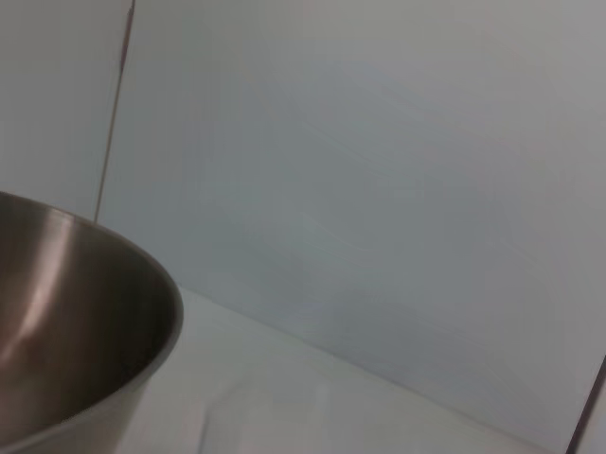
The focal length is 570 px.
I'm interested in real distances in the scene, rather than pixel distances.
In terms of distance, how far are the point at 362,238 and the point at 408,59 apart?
12.4 cm

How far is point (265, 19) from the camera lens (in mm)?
416

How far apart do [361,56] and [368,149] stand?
0.063 meters

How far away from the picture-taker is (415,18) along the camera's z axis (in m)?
0.368

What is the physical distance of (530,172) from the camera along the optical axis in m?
0.349

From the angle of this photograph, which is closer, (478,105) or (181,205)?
(478,105)

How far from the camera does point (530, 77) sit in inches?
13.47

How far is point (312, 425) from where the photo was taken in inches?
13.10

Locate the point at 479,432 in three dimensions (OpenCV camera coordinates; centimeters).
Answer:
(10.8, 13.0, 36.7)

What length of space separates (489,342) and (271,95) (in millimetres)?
230

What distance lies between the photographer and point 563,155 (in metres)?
0.340

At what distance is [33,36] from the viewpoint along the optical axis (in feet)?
1.718

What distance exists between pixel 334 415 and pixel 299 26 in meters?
0.262

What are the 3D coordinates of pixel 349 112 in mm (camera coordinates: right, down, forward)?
(28, -80, 396)

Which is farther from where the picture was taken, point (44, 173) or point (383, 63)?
point (44, 173)

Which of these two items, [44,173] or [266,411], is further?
[44,173]

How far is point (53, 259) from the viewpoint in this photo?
0.269 m
